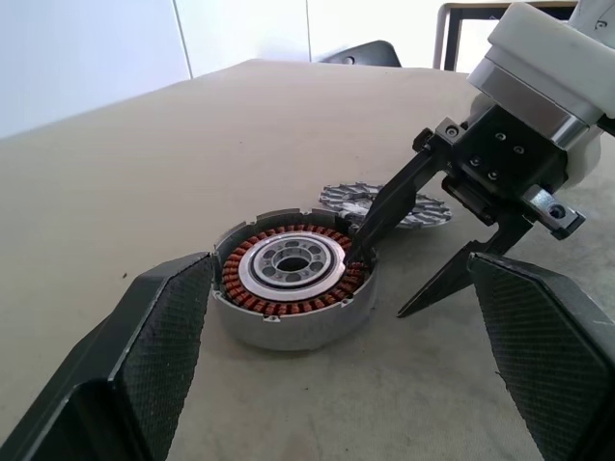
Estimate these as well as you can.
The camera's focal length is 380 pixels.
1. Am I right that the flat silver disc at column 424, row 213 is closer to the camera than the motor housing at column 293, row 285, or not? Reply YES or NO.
NO
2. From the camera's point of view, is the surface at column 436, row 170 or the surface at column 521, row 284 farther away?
the surface at column 436, row 170
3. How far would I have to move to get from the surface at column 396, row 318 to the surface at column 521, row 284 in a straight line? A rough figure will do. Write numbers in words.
twelve centimetres
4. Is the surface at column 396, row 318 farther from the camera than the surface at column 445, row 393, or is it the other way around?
the surface at column 396, row 318
